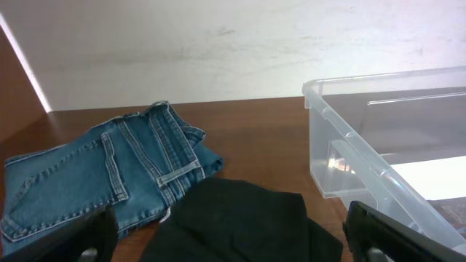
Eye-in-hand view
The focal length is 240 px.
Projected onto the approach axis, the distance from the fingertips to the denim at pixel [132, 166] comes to 20.7 cm.
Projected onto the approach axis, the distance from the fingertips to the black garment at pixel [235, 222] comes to 11.2 cm.
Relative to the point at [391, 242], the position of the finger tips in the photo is higher.
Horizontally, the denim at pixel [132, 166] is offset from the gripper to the left.
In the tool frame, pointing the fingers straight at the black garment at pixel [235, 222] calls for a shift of 0.2 cm to the right and 12.5 cm down.
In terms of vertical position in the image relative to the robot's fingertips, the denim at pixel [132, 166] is further up.
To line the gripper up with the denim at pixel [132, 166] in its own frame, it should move 14.4 cm to the left and 11.9 cm down.
